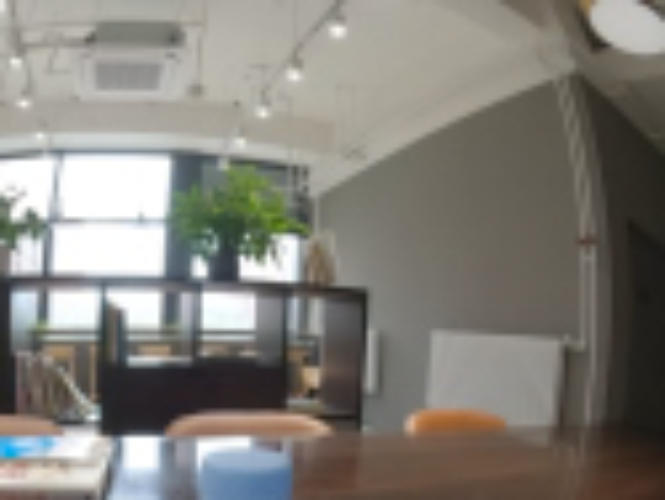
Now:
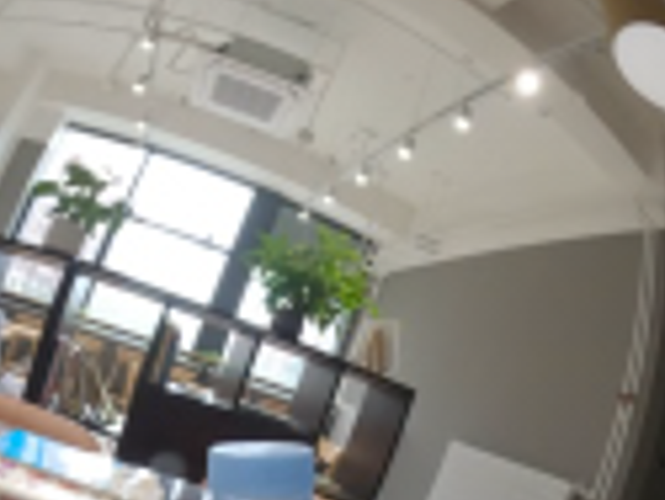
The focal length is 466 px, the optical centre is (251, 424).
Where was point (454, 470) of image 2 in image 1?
[444, 359]
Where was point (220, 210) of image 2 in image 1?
[145, 185]
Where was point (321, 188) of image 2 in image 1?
[231, 133]
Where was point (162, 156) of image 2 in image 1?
[73, 156]
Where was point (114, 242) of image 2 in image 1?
[54, 249]
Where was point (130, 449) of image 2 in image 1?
[108, 430]
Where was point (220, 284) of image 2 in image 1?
[167, 254]
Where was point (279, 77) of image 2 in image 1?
[153, 46]
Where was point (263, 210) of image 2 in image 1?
[184, 172]
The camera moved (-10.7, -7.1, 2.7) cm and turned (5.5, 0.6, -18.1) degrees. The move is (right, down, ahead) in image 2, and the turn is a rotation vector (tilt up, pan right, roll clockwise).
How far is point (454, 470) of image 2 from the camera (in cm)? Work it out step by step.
In image 1: (444, 359)
Lens distortion: too large to triangulate
Estimated depth ≈ 382.4 cm
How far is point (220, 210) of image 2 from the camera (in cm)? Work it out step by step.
In image 1: (145, 185)
Lens distortion: too large to triangulate
Estimated depth ≈ 592.4 cm
